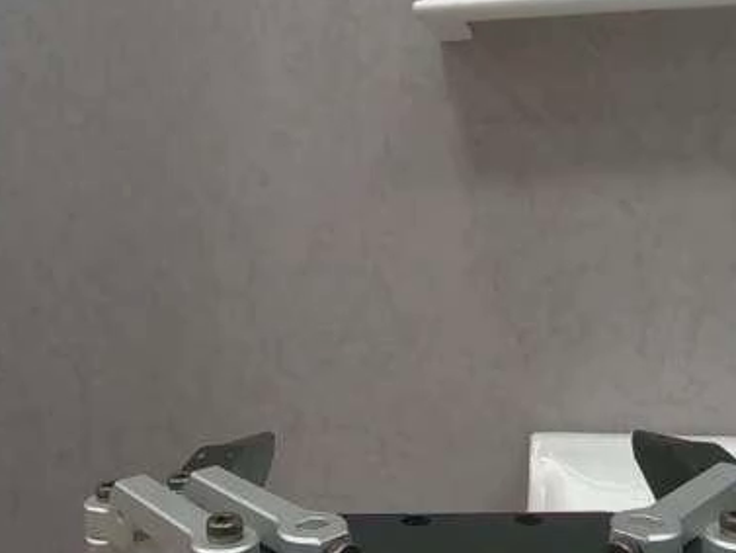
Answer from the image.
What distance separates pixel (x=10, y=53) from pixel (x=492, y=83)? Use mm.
Around 488 mm

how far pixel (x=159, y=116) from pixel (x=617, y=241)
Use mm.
Around 456 mm

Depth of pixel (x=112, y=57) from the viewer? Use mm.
Around 766 mm

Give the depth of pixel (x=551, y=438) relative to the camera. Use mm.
Around 698 mm

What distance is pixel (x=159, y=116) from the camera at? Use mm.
Around 764 mm

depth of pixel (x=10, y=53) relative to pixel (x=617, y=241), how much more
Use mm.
Around 118 mm

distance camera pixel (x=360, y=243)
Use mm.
Around 732 mm

